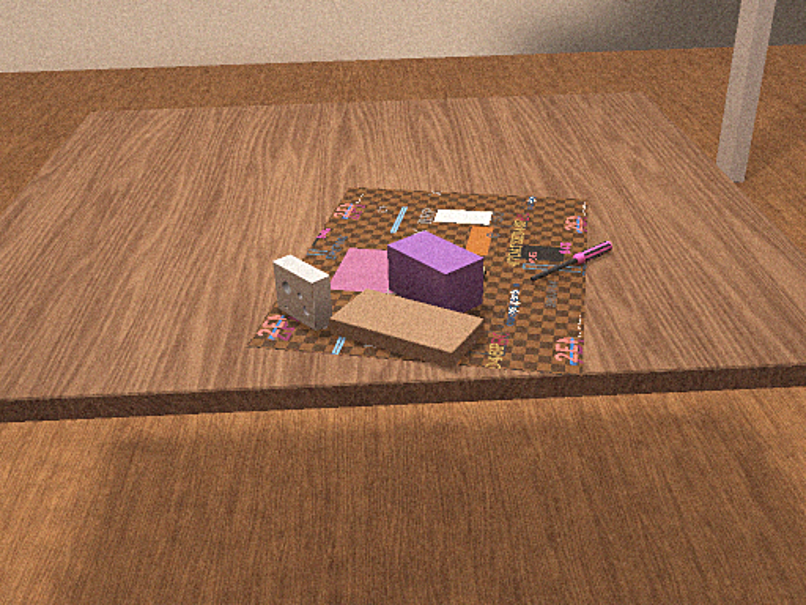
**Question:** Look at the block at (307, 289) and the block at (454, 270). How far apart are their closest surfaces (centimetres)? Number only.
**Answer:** 9

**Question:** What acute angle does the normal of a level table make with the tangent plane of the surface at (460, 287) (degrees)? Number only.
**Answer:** 0

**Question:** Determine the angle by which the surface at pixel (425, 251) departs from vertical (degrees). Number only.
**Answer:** 90

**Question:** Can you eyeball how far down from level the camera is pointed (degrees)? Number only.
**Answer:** 29

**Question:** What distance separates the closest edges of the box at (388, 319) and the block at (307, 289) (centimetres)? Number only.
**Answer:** 1

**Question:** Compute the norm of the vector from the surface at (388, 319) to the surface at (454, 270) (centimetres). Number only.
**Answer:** 9

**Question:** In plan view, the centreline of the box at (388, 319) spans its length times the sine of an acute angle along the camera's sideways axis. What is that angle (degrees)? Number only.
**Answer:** 59

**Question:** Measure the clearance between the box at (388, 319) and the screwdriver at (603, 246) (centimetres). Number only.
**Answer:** 13

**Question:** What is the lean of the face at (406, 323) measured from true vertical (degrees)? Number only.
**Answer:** 90

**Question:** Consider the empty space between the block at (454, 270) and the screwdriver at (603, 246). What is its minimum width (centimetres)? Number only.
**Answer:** 7

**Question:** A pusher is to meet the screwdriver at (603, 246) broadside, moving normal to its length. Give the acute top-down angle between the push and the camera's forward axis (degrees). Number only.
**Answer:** 38

